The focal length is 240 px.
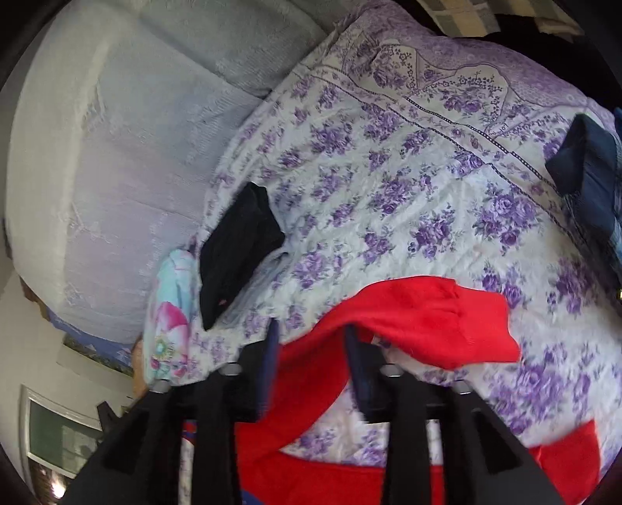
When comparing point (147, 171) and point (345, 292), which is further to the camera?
point (147, 171)

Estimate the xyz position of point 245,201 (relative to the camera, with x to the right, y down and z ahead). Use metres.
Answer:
(-0.126, -0.121, 0.429)

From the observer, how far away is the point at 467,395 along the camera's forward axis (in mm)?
58

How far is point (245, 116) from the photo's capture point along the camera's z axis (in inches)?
20.07

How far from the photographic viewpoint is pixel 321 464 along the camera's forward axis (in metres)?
0.204

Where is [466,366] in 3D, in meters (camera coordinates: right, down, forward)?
(0.129, 0.085, 0.158)

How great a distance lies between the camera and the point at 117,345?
118.4cm

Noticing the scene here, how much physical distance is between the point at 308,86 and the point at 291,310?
457 millimetres

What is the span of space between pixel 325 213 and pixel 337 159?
115 millimetres

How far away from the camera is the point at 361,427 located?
0.663 ft

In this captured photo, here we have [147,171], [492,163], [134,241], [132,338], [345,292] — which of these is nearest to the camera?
[492,163]

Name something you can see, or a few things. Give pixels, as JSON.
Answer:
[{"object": "pale lace-covered headboard", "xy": [117, 155]}]

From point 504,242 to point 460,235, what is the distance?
48 millimetres

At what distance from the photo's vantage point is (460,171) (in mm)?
223

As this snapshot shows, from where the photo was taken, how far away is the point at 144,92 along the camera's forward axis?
1.220 feet

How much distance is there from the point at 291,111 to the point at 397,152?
271 mm

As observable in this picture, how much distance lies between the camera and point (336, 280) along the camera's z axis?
31.6cm

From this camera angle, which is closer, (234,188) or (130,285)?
(234,188)
